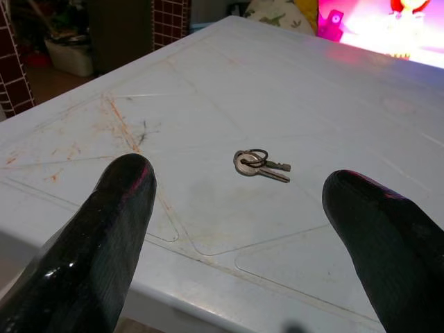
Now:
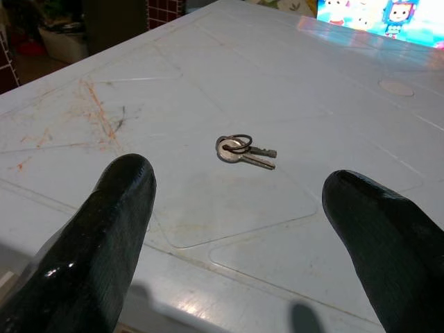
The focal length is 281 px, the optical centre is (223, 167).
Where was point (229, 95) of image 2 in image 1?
[242, 111]
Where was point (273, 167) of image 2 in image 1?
[288, 180]
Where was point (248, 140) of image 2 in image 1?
[263, 155]
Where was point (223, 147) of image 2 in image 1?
[241, 161]
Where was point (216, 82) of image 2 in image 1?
[229, 99]
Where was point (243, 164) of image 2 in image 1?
[260, 177]
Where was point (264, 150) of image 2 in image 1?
[279, 164]
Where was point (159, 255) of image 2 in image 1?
[189, 262]
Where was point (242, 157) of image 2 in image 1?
[259, 170]
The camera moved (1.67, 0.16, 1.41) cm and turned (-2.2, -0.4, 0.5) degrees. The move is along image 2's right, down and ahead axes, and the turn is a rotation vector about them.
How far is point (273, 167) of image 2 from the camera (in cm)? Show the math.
In image 1: (288, 180)
Lens distortion: small
With the camera's turn undone = (288, 180) rotated by (2.2, 0.4, -0.5) degrees = (290, 169)
Shift in x = 290 - 273 = 17 px
Pixels from centre = 290 - 223 = 67 px
Depth = (focal length × move right - pixels from centre × move ahead) / shift = (281 × 1.67 - 67 × 1.41) / 17 = (469.27 - 94.47) / 17 = 374.8 / 17 = 22.0 cm
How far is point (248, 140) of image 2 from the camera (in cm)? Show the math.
In image 1: (263, 155)
Lens distortion: small
With the camera's turn undone = (263, 155) rotated by (2.2, 0.4, -0.5) degrees = (265, 144)
Shift in x = 265 - 248 = 17 px
Pixels from centre = 265 - 223 = 42 px
Depth = (focal length × move right - pixels from centre × move ahead) / shift = (281 × 1.67 - 42 × 1.41) / 17 = (469.27 - 59.22) / 17 = 410.05 / 17 = 24.1 cm
